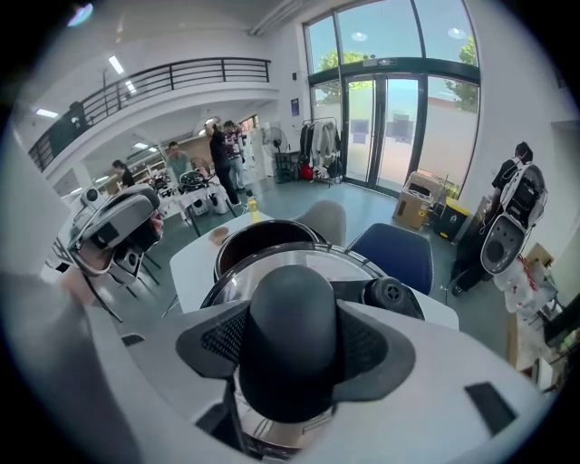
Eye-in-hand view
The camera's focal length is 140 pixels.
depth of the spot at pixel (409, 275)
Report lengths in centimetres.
50.1 cm
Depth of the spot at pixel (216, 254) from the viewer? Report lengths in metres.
0.687 m
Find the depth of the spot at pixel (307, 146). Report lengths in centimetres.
341.7 cm
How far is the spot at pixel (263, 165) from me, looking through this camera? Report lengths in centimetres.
519.0 cm
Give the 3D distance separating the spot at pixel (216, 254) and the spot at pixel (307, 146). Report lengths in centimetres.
385.1 cm
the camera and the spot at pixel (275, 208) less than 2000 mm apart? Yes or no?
No
